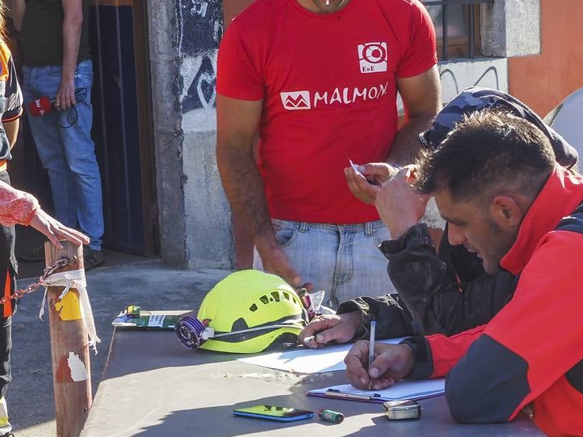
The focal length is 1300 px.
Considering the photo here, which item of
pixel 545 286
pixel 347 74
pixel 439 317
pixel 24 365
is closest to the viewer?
pixel 545 286

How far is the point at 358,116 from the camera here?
416cm

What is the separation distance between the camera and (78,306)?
146 inches

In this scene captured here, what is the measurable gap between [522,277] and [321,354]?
772mm

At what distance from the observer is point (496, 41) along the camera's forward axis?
8.69 m

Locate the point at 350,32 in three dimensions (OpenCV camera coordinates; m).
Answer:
(0.19, -0.59, 4.13)

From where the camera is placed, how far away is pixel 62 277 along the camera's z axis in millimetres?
3702

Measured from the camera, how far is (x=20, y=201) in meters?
3.71

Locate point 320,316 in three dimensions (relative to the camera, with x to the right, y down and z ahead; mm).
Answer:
(76, 260, 3485)

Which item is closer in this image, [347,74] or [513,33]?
[347,74]

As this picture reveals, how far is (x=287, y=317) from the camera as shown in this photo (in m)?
3.32

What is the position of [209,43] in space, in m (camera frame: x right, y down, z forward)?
(-0.49, -1.04, 7.70)

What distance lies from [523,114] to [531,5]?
5830 mm

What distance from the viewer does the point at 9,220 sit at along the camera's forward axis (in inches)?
149

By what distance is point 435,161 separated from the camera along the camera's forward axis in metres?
2.79

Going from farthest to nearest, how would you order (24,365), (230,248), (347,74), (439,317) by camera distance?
(230,248) > (24,365) > (347,74) > (439,317)

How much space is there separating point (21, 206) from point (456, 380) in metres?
1.61

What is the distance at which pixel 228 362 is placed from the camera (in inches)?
125

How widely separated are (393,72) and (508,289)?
4.15 ft

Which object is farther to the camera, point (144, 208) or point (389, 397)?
point (144, 208)

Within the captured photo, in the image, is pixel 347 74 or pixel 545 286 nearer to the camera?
pixel 545 286

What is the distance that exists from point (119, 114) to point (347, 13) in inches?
165

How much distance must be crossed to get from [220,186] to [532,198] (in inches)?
198
